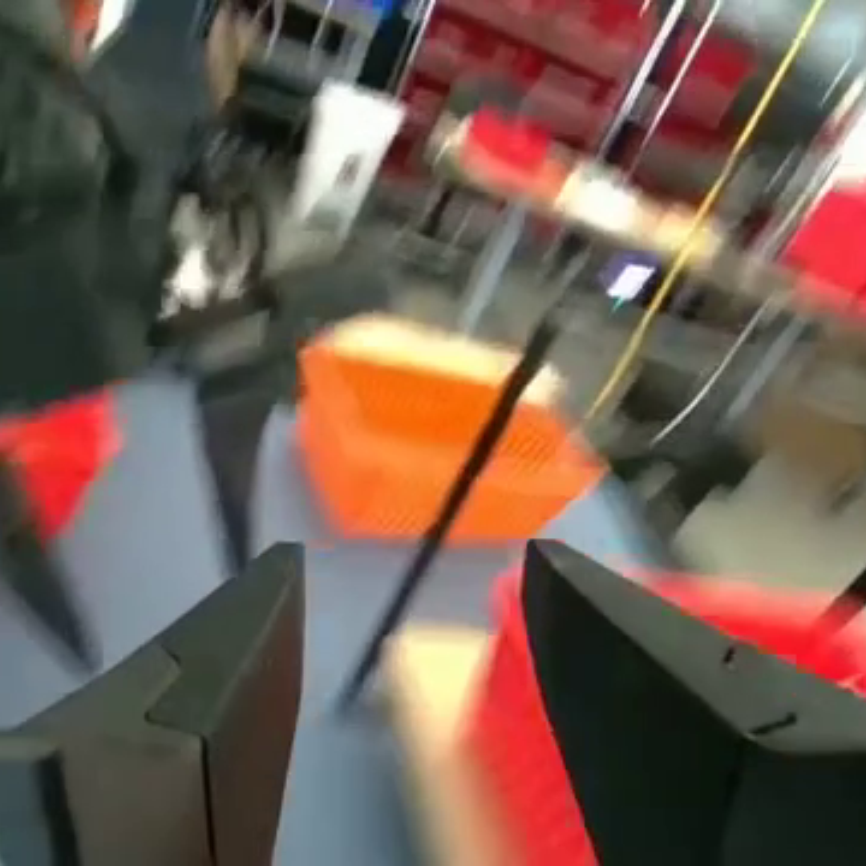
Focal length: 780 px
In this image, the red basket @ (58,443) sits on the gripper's left.
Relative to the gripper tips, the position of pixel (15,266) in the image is higher.
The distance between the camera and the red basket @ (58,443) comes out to 30.5 cm.
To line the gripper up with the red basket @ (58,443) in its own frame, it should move 12.1 cm to the left and 5.4 cm down.
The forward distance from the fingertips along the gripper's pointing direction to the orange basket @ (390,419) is 38.7 cm.
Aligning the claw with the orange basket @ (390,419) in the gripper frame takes 2.2 cm to the right and 11.4 cm down.
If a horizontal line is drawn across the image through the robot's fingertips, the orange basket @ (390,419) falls above it.
